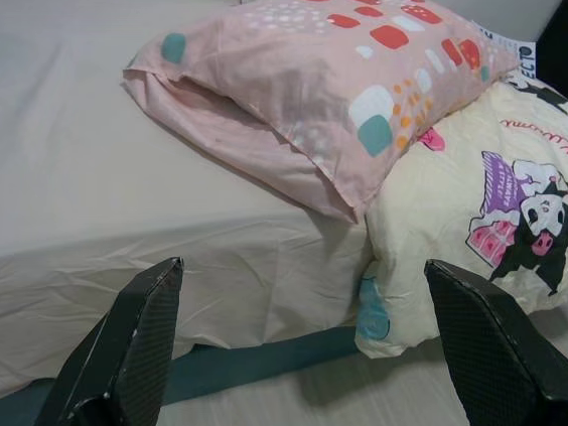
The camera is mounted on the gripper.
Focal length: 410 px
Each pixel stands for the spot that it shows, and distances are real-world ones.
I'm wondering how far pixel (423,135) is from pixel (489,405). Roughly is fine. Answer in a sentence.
The vector from pixel (489,405) to pixel (423,135) has a length of 0.57 metres.
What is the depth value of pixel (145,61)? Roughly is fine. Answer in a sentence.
Relative to the camera, pixel (145,61) sits at a depth of 0.58 metres.
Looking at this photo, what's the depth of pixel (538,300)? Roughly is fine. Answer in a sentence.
From the lens, pixel (538,300) is about 0.69 metres away.
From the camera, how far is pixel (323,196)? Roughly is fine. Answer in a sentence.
Pixel (323,196) appears at a camera distance of 0.47 metres.
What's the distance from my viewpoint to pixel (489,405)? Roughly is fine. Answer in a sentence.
Looking through the camera, pixel (489,405) is about 0.08 metres away.
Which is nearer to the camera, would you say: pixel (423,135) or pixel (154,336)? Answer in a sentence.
Between pixel (423,135) and pixel (154,336), the one that comes first in depth is pixel (154,336).
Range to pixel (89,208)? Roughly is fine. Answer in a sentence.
Relative to the camera, pixel (89,208) sits at a depth of 0.45 metres.
